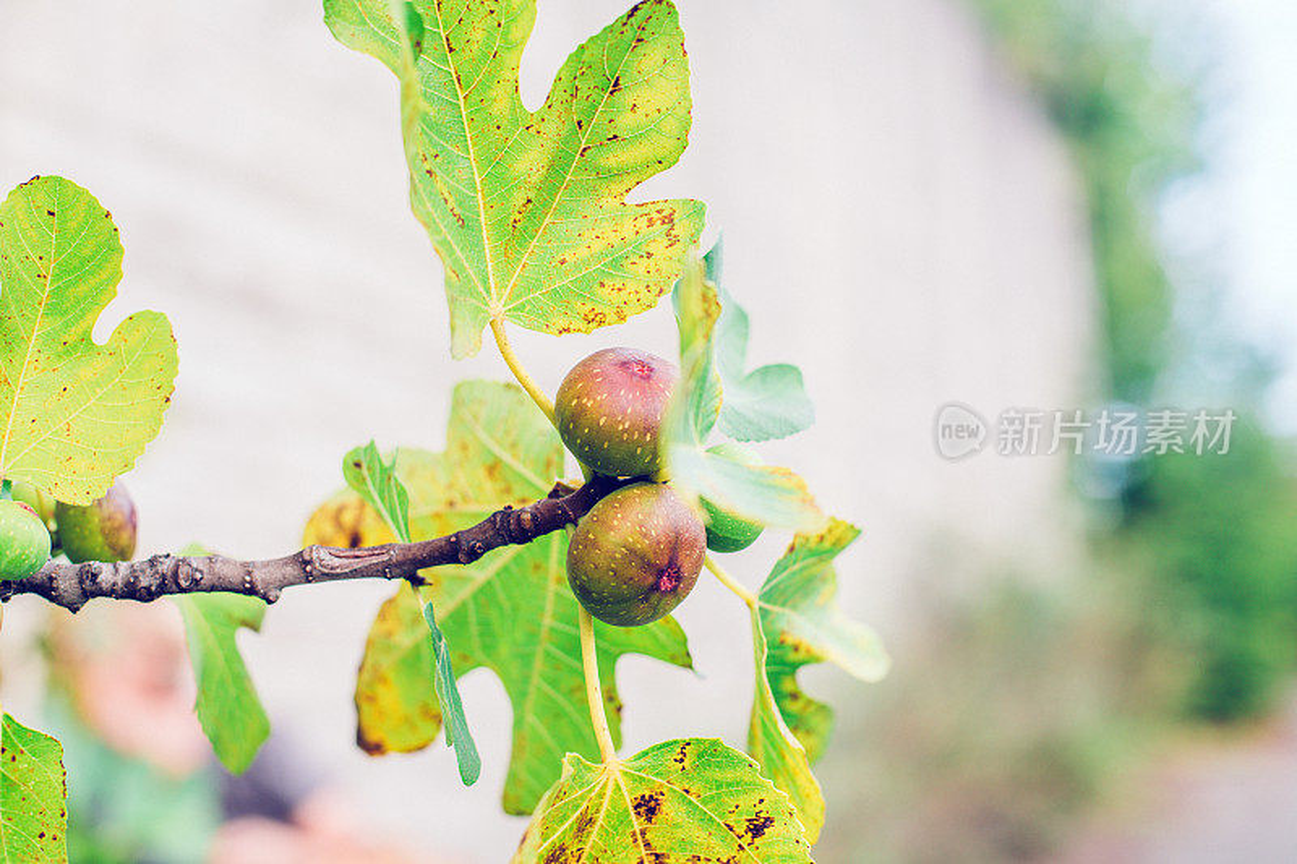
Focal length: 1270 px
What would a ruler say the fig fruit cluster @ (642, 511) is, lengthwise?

~7.5 cm

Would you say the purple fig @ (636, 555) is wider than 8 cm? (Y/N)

N

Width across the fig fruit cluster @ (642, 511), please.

~5.2 cm

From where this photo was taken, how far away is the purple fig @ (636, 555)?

~34.0 cm

